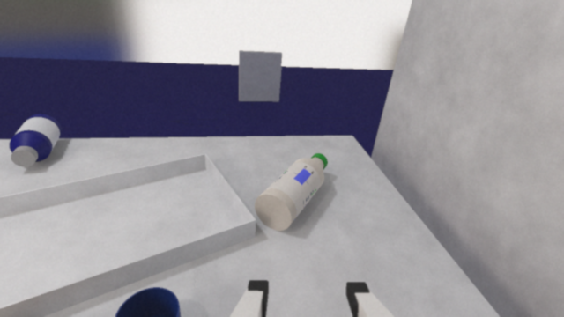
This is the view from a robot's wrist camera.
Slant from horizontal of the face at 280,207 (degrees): 89
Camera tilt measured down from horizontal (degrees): 31
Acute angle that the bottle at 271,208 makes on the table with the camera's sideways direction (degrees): 61
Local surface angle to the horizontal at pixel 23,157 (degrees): 90
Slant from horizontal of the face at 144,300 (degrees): 88
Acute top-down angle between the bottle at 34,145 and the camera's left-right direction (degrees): 70
